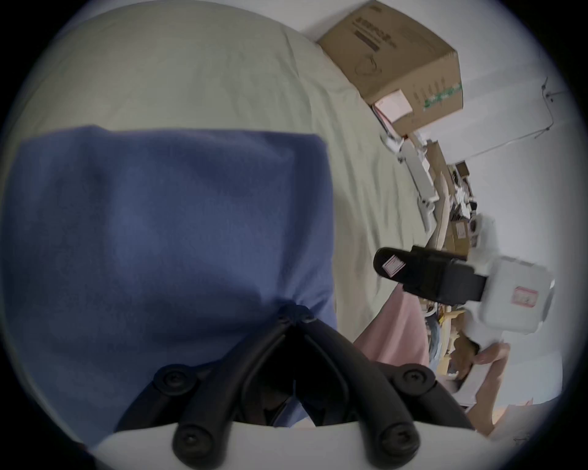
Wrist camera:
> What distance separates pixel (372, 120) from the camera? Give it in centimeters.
46.6
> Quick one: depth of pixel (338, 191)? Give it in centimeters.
20.5
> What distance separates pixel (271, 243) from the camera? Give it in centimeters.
12.8
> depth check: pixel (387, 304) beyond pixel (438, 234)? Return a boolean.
false
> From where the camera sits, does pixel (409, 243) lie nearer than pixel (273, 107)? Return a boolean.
false
